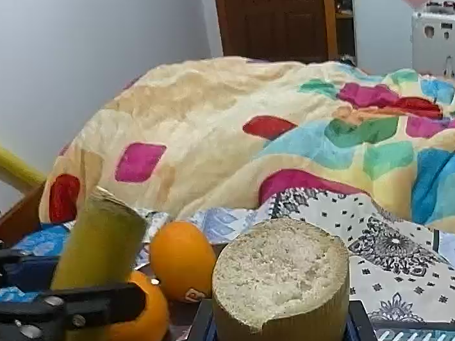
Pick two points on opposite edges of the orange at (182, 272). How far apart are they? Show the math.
Physical size ≈ 5.9 cm
Opposite edges: (182, 221), (182, 300)
Size in the image = 300 - 221 = 79 px
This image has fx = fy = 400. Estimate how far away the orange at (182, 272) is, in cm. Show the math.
Distance = focal length × physical size / size in the image = 400 × 5.9 / 79 = 29.9 cm
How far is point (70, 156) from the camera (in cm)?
74.3
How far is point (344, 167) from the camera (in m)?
0.552
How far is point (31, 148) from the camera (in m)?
1.353
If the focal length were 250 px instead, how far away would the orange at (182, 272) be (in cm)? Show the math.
Distance = focal length × physical size / size in the image = 250 × 5.9 / 79 = 18.7 cm
